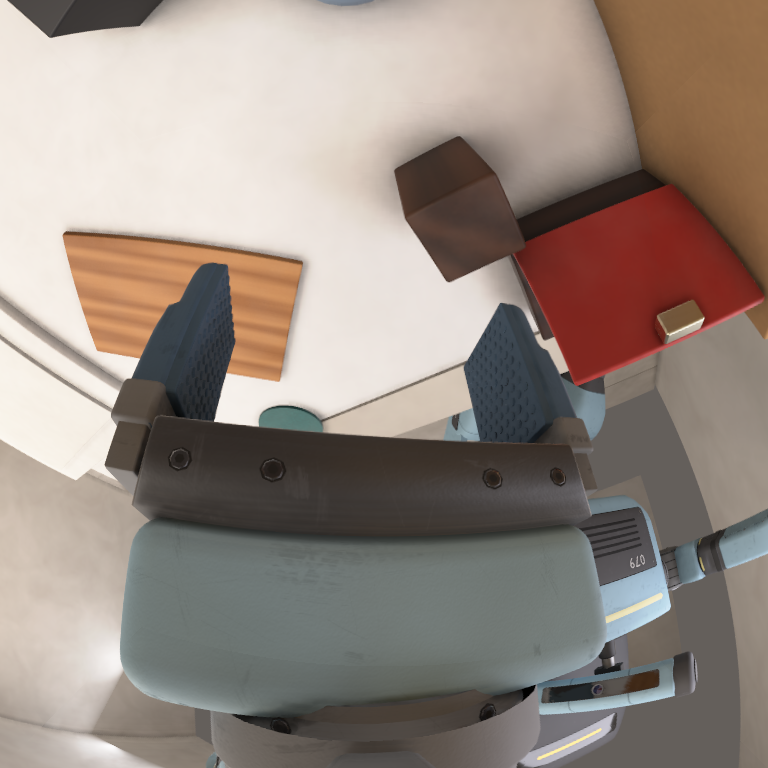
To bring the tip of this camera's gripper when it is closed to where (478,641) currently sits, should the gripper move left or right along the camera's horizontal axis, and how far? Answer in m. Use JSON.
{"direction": "right", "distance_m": 0.024}

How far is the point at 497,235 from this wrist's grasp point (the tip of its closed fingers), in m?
0.126

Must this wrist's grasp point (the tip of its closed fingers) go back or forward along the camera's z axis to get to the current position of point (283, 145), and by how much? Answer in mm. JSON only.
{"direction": "forward", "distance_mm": 93}

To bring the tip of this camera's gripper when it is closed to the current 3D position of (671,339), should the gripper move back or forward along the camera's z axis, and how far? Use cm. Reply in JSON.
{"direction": "forward", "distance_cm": 3.3}

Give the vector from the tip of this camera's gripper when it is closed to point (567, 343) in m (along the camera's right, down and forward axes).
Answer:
(0.123, -0.002, 0.075)

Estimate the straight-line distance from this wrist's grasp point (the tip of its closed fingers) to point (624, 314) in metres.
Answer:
0.171

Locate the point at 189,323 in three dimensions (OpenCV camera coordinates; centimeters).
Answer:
(-5.2, -1.6, 8.6)

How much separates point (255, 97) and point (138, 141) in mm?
105

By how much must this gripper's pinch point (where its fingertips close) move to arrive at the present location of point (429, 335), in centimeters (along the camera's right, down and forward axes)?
(5.9, -3.1, 26.9)

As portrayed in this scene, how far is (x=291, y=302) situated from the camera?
33.9cm

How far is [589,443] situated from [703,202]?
0.239 m

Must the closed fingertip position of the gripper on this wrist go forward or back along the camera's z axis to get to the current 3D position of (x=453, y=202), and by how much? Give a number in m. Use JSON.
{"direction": "forward", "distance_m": 0.055}

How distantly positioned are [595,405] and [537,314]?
727 millimetres

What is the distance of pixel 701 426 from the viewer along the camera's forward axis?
1296mm

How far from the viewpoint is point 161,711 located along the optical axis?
206.6cm

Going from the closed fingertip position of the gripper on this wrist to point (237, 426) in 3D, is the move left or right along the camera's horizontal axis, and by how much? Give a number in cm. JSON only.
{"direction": "left", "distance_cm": 2.0}

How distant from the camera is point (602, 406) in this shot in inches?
34.78

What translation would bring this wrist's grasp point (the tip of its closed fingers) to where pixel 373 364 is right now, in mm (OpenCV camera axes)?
(-4, 0, 304)

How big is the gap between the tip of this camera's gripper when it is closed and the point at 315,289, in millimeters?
228

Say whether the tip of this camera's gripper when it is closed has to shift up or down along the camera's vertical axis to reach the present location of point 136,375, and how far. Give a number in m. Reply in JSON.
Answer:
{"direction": "down", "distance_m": 0.021}
